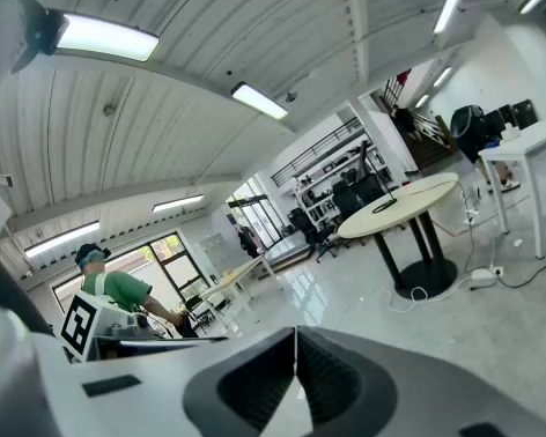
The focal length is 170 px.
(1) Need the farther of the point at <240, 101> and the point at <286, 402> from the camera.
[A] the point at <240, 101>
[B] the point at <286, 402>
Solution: A
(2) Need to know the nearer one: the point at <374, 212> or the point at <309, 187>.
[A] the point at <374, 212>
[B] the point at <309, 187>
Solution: A
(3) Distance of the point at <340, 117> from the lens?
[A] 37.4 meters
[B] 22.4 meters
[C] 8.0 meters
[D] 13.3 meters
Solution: C
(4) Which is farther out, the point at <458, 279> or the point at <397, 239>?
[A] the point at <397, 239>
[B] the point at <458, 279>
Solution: A
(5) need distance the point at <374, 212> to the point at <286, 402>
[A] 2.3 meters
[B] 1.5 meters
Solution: B
